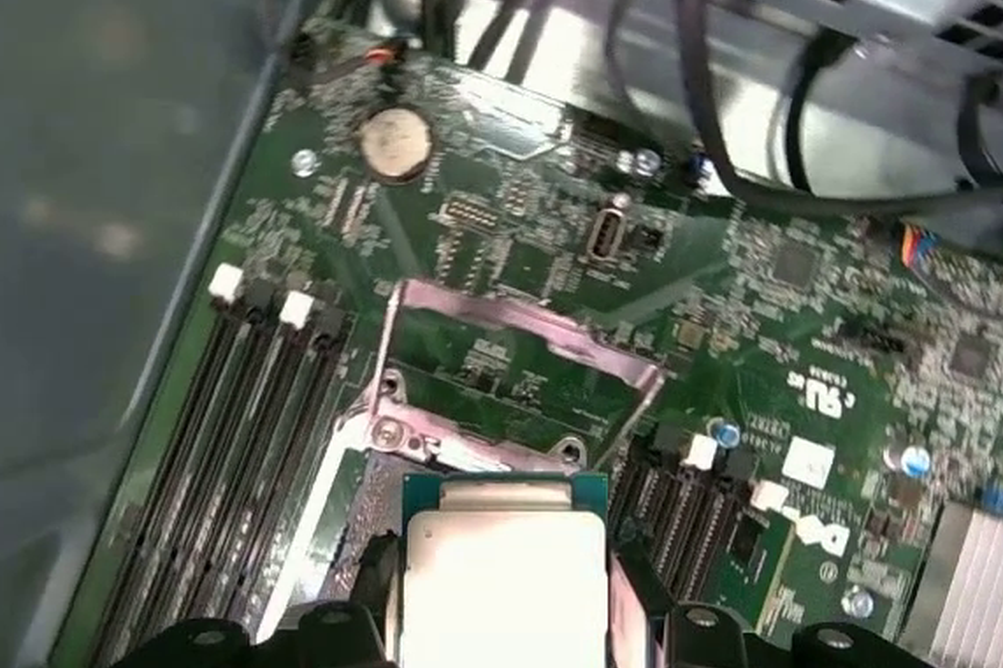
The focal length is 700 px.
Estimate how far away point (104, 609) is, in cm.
19.7
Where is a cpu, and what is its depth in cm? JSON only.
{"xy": [503, 584], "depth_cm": 14.7}
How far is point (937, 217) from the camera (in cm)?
21.8
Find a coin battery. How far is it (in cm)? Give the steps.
Pixel: (394, 143)
Endpoints: (365, 159), (430, 127)
Span in pixels = √((430 - 365)² + (159 - 127)²) = 72 px
Real span ≈ 2.1 cm
Depth = focal length × real span / span in pixels = 700 × 2.1 / 72 = 20.4 cm
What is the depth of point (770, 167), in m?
0.221
